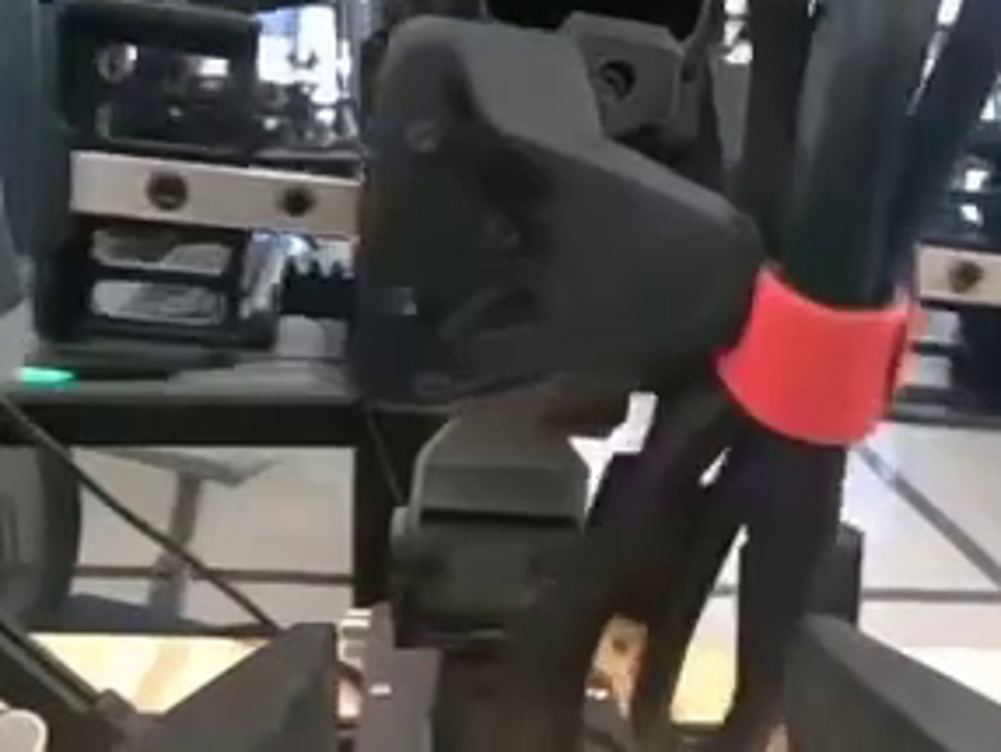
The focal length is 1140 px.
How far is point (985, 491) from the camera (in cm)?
338.7
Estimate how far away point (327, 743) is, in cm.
9.5
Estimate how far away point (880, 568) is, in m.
2.81
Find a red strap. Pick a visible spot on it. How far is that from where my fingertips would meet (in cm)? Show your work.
Where the fingertips would meet: pixel (572, 664), depth ≈ 10.9 cm
Red strap: pixel (810, 365), depth ≈ 12.9 cm
Ahead = object depth − fingertip depth = 12.9 − 10.9 = 2.0 cm
Right of the fingertips ≈ 2.9 cm
Down from the fingertips ≈ -3.1 cm
Total distance = √(ahead² + right² + down²) = √(2.0² + 2.9² + (-3.1)²) = 4.7 cm
